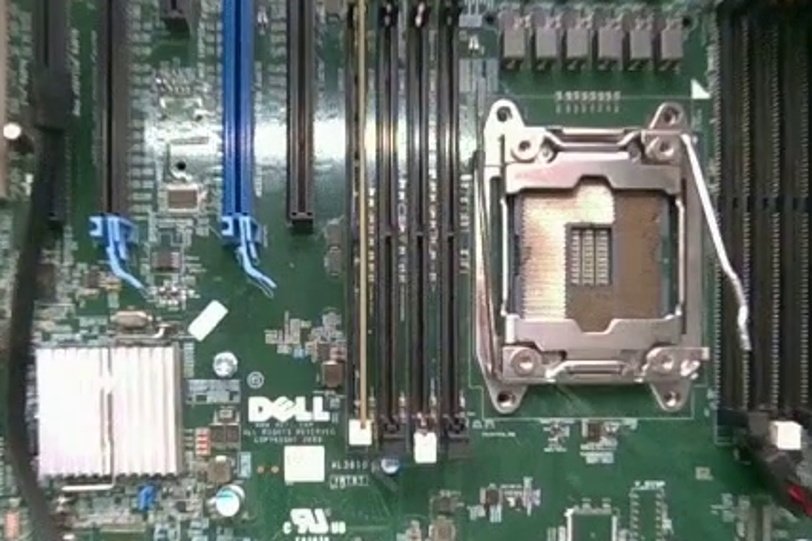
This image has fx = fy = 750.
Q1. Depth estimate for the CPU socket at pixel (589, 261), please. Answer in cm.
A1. 25 cm.

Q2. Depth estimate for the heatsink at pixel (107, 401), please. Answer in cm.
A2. 24 cm.

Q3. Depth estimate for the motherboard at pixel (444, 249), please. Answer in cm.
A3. 24 cm.

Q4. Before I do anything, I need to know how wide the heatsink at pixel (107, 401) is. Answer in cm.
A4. 5 cm.

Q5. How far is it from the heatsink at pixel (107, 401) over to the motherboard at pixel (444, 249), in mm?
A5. 119 mm.

